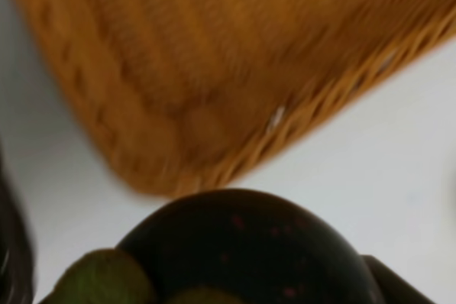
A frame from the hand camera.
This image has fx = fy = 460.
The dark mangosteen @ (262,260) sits 4.4 centimeters from the gripper's fingertips.
